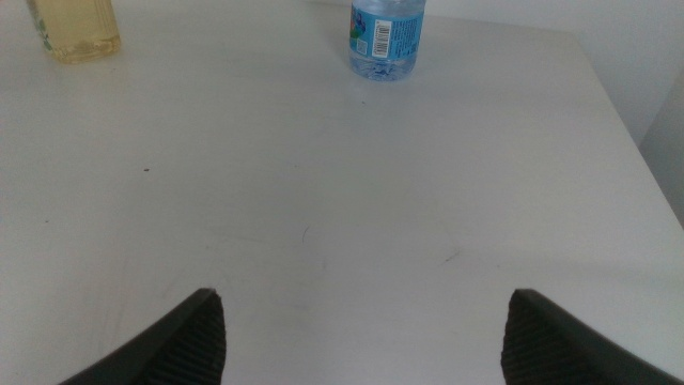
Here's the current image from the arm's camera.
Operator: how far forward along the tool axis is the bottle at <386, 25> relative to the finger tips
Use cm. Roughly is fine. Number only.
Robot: 36
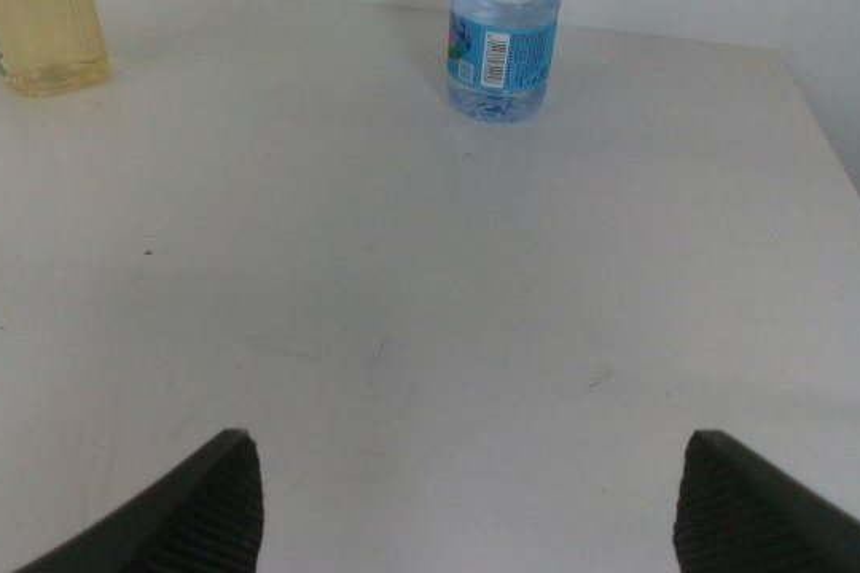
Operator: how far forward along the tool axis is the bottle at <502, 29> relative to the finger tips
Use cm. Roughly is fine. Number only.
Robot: 36
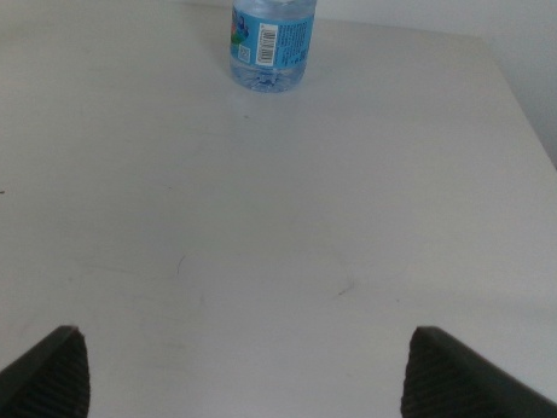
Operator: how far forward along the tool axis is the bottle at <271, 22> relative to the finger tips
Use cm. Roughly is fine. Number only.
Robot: 36
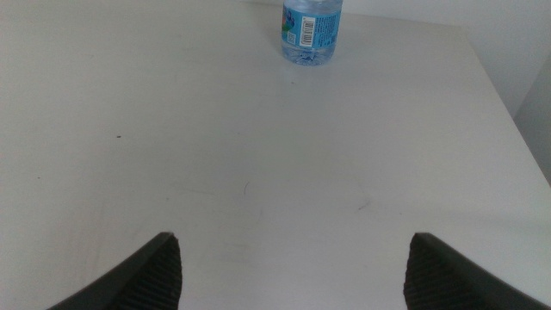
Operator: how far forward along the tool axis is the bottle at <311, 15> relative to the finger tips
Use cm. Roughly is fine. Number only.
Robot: 36
